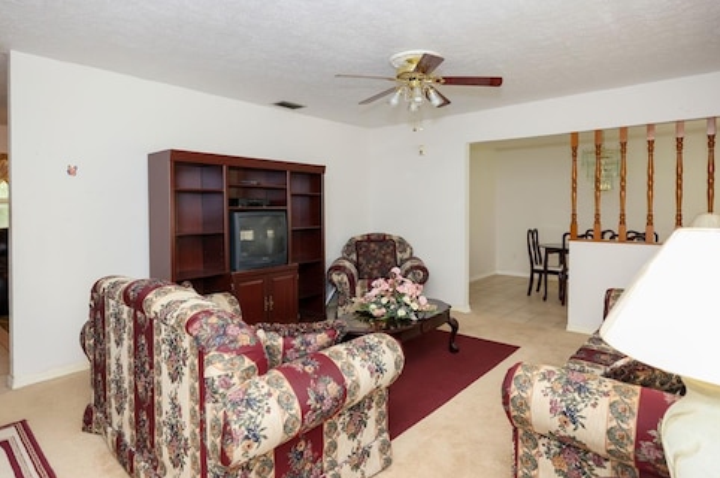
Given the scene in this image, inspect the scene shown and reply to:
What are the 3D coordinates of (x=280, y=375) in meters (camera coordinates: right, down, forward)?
(-0.29, 0.51, 1.63)

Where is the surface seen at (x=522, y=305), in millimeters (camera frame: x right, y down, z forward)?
(2211, 912, 6000)

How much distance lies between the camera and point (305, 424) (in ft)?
5.40

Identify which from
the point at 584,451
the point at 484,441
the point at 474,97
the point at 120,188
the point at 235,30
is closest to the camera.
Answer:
the point at 584,451

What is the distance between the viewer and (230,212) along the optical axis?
439 cm

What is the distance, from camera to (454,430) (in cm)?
264

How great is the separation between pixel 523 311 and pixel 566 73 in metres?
2.93

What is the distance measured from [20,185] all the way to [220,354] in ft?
9.56

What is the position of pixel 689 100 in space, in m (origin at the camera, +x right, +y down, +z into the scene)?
(3.05, -1.27, 4.13)

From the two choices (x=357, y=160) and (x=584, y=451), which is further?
(x=357, y=160)

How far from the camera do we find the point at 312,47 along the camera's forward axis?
3.29m

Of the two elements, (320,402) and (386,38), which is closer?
(320,402)

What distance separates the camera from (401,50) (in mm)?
3316

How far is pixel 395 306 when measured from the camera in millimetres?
3577

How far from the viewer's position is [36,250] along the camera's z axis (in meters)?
3.52

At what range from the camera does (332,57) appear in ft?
11.5

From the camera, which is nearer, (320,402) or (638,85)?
(320,402)

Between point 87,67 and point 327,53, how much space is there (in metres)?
2.02

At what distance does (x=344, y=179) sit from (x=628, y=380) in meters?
4.87

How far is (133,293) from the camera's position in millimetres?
2040

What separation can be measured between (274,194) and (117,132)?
1711 millimetres

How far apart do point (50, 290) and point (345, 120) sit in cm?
381

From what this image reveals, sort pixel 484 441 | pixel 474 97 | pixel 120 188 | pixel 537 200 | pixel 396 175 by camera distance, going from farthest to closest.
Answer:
pixel 537 200
pixel 396 175
pixel 474 97
pixel 120 188
pixel 484 441
